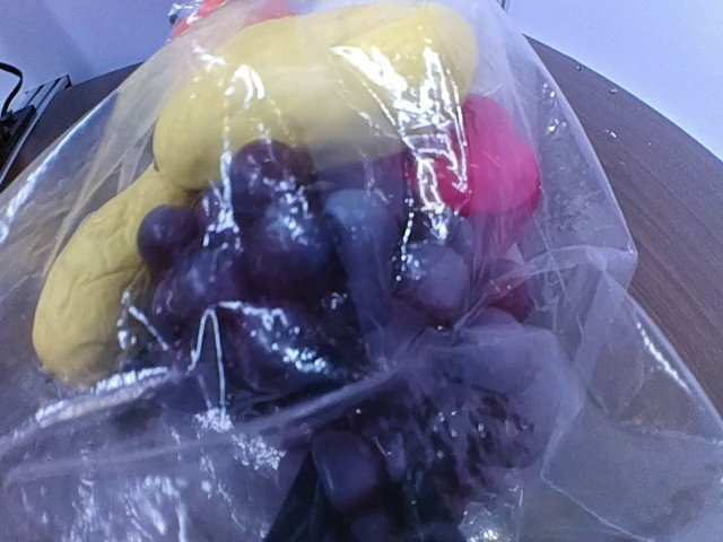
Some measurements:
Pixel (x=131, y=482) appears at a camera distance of 0.10 meters.
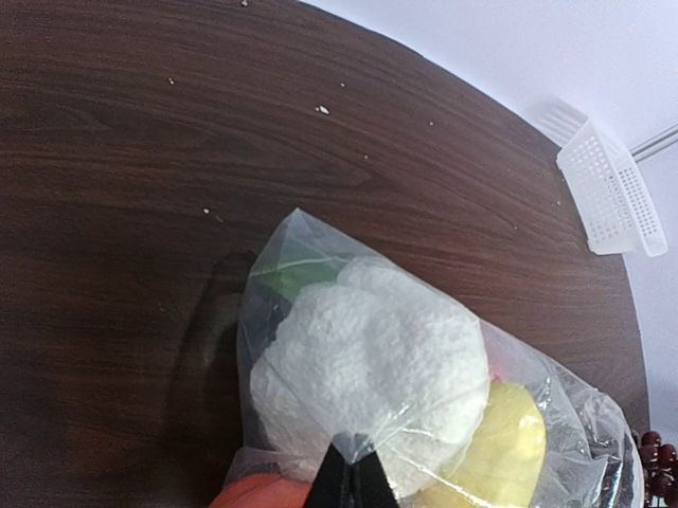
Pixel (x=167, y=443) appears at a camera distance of 0.15 meters.
